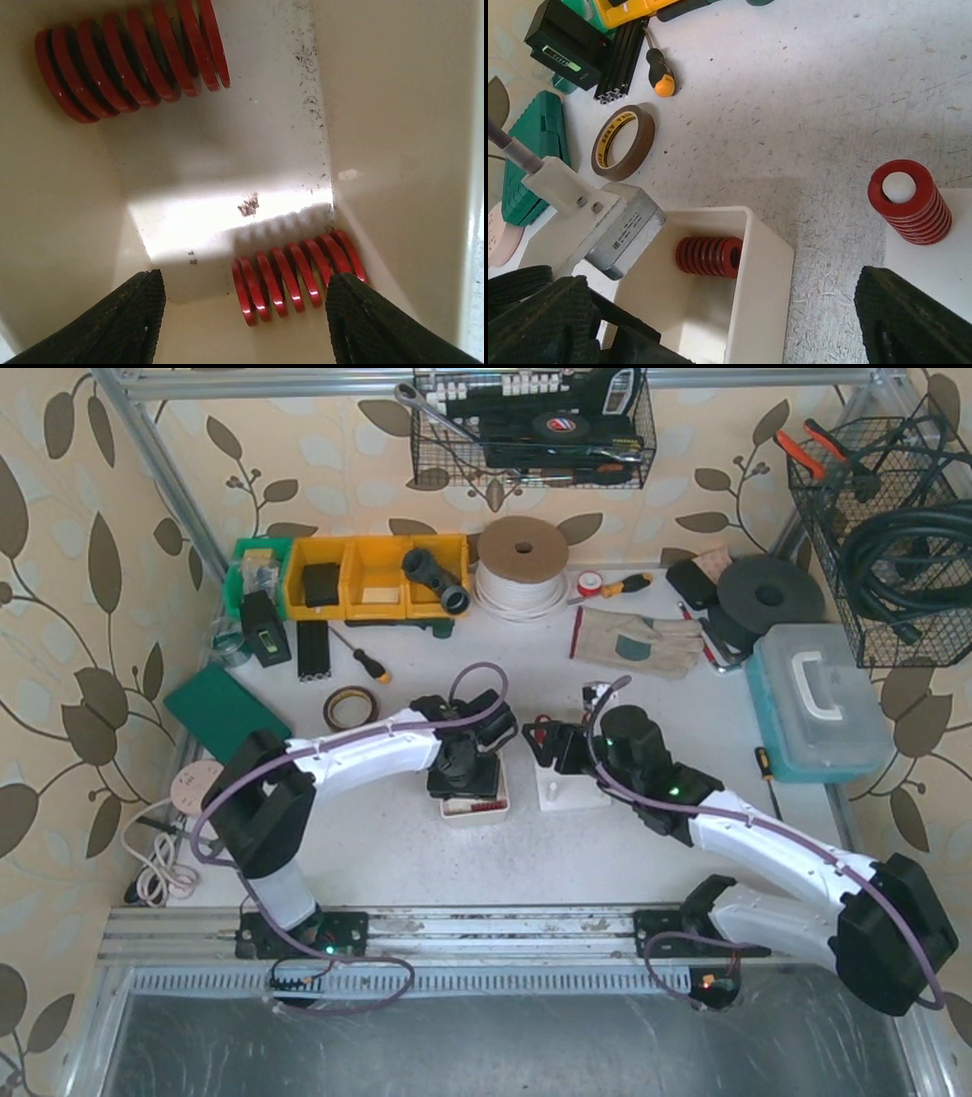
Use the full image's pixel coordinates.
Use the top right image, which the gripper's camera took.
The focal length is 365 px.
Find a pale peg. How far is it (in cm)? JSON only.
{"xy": [899, 187], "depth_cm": 17.1}
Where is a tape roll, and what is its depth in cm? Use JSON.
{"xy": [623, 141], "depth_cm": 47.3}
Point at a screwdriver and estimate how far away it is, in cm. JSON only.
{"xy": [659, 72], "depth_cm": 43.8}
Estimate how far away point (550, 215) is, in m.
0.52
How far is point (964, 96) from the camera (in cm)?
23.5
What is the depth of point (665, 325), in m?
0.29
